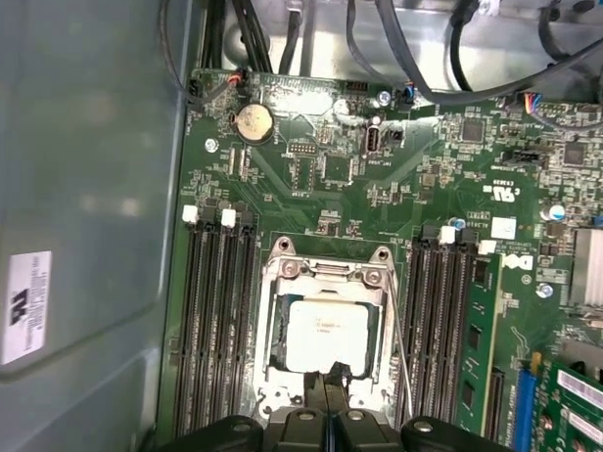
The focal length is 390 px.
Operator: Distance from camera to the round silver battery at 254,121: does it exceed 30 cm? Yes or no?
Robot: no
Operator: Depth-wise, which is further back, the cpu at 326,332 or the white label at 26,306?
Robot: For the cpu at 326,332 versus the white label at 26,306, the deeper object is the cpu.
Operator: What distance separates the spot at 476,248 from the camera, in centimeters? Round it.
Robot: Along the camera's viewing axis, the spot at 476,248 is 21 cm out.
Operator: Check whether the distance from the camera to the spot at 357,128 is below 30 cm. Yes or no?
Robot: yes
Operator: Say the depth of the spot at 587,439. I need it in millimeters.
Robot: Along the camera's viewing axis, the spot at 587,439 is 170 mm out.
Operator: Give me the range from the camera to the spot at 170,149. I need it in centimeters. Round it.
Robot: From where the picture was taken, the spot at 170,149 is about 21 cm away.
